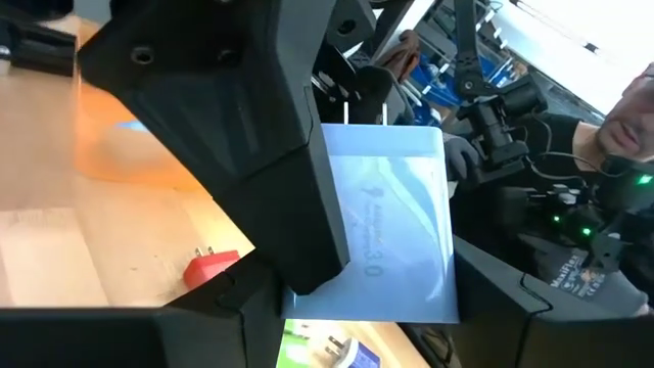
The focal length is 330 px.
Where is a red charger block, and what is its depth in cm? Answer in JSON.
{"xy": [207, 265], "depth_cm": 27.7}
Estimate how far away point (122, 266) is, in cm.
26.3
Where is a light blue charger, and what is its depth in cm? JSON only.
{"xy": [393, 286], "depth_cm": 8.3}
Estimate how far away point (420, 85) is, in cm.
360.0
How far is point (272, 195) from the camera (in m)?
0.08
